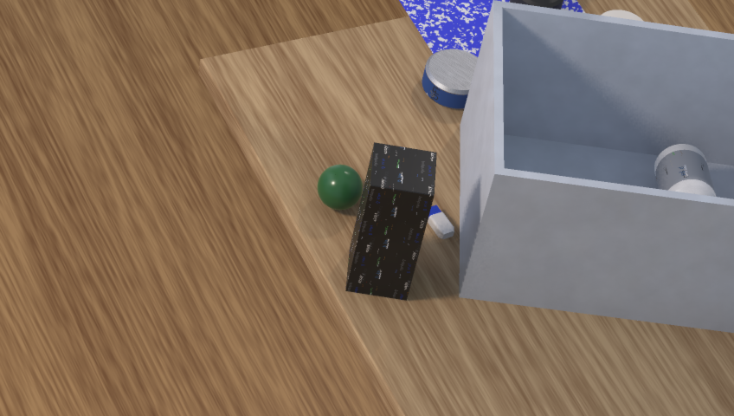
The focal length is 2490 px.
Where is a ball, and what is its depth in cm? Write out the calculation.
Position in the image: (339, 187)
Endpoints: (339, 165), (339, 209)
Span in the image = 209 - 165 = 44 px
True span ≈ 5.5 cm
Distance = focal length * true span / span in the image = 2490 * 5.5 / 44 = 311.2 cm
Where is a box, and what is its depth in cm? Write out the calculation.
Position in the image: (391, 221)
Endpoints: (357, 213), (424, 229)
Span in the image = sqrt((424 - 357)^2 + (229 - 213)^2) = 69 px
True span ≈ 8.2 cm
Distance = focal length * true span / span in the image = 2490 * 8.2 / 69 = 295.9 cm
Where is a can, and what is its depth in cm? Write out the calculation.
Position in the image: (449, 77)
Endpoints: (424, 70), (470, 83)
Span in the image = sqrt((470 - 424)^2 + (83 - 70)^2) = 48 px
True span ≈ 6.2 cm
Distance = focal length * true span / span in the image = 2490 * 6.2 / 48 = 321.6 cm
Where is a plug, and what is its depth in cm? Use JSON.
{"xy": [440, 223], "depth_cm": 310.5}
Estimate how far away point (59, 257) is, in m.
3.83
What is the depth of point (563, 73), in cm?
316.4
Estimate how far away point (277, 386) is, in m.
3.72
